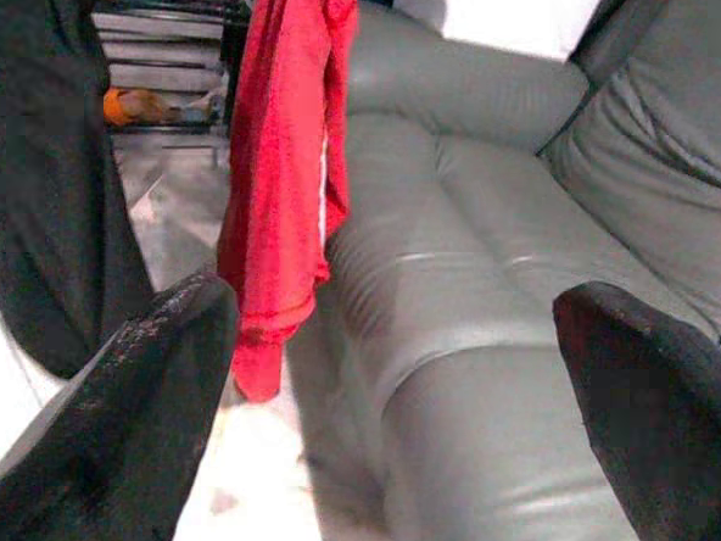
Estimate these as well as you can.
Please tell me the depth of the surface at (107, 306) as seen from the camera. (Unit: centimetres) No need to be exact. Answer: 39 cm
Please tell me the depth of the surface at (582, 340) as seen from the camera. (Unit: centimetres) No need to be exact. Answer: 9 cm
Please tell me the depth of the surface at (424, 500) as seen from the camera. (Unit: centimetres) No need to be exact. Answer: 45 cm
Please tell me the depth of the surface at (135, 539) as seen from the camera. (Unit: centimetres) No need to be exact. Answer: 6 cm
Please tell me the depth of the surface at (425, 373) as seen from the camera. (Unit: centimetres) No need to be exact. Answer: 49 cm
